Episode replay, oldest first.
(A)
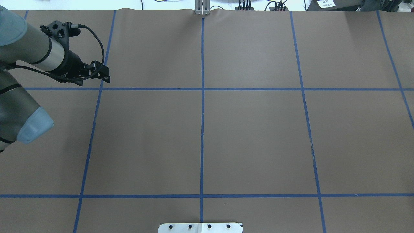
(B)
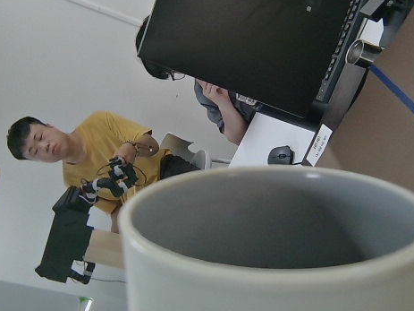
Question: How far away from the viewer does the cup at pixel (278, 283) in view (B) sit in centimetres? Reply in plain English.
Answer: Looking through the camera, the cup at pixel (278, 283) in view (B) is about 8.1 cm away.

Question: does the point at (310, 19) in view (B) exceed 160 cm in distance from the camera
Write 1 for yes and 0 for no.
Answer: 0

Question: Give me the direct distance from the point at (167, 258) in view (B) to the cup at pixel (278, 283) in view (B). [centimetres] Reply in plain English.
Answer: The 3D distance between the point at (167, 258) in view (B) and the cup at pixel (278, 283) in view (B) comes to 2.4 cm.

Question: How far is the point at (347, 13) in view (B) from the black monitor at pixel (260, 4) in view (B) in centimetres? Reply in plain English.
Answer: The distance of the point at (347, 13) in view (B) from the black monitor at pixel (260, 4) in view (B) is about 16.6 cm.

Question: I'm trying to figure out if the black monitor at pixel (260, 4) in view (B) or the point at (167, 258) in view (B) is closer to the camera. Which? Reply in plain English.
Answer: Out of the black monitor at pixel (260, 4) in view (B) and the point at (167, 258) in view (B), closest to the camera is the point at (167, 258) in view (B).

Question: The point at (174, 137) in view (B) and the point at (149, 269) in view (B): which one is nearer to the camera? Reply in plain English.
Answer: Comparing how far the point at (174, 137) in view (B) and the point at (149, 269) in view (B) are from the camera, the nearer is the point at (149, 269) in view (B).

